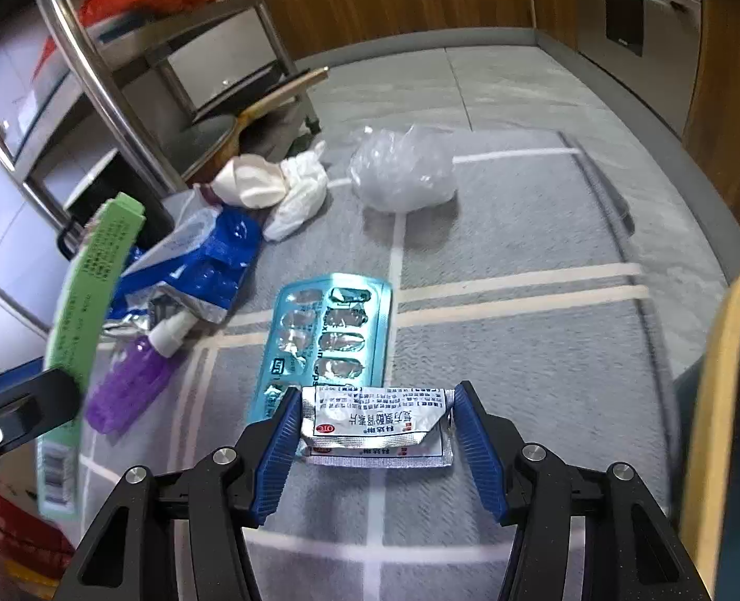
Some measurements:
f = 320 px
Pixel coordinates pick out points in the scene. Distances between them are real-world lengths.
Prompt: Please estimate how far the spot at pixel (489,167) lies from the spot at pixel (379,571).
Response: 252 millimeters.

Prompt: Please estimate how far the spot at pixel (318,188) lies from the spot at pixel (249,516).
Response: 211 millimeters.

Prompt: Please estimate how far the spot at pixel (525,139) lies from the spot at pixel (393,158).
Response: 133 millimeters.

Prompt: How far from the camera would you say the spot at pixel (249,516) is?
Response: 59 millimeters.

